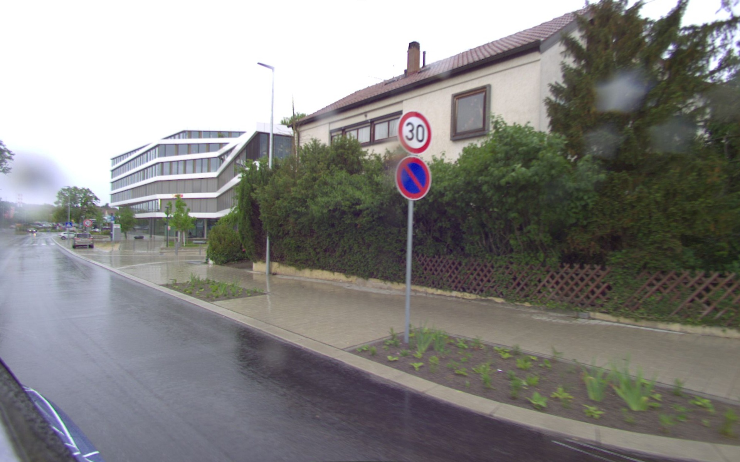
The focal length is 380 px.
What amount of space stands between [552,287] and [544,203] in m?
1.57

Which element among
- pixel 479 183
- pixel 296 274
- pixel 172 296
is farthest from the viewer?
pixel 296 274

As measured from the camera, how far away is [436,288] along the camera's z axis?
30.1ft

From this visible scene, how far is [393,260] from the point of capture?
10.0m

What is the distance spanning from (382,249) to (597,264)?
16.1ft

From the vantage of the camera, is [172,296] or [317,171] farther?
[317,171]

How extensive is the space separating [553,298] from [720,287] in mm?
2337

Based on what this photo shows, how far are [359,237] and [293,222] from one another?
10.1 ft

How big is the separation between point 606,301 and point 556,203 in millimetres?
1796

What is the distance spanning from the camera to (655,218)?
18.9 feet

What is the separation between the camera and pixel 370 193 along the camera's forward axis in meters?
9.68

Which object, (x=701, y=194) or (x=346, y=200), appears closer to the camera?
(x=701, y=194)

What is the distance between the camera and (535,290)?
731 centimetres

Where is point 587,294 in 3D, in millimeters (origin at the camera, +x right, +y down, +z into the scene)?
(3891, 1091, 6693)

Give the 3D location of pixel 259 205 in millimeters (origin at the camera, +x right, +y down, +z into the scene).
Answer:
(-4175, -947, 15387)

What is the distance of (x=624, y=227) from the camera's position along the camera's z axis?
616 cm

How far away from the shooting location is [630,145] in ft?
20.0

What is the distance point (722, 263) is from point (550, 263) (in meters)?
2.40

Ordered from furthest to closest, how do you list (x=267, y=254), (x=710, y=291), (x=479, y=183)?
(x=267, y=254) → (x=479, y=183) → (x=710, y=291)

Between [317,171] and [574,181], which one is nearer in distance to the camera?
[574,181]

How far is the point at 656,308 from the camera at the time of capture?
19.5 feet

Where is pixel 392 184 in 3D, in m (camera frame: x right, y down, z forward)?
(0.63, -0.98, 8.65)

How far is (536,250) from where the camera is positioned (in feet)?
24.3
